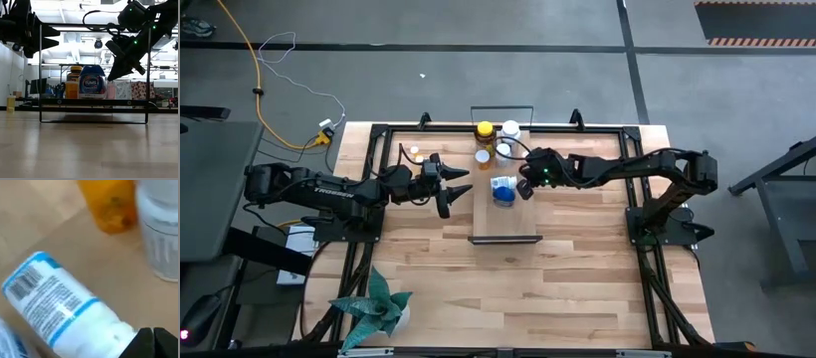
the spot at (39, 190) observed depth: 35 cm
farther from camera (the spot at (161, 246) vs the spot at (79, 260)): The spot at (79, 260)
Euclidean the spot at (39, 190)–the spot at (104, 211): 17 cm
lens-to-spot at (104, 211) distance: 21 cm
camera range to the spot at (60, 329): 13 cm
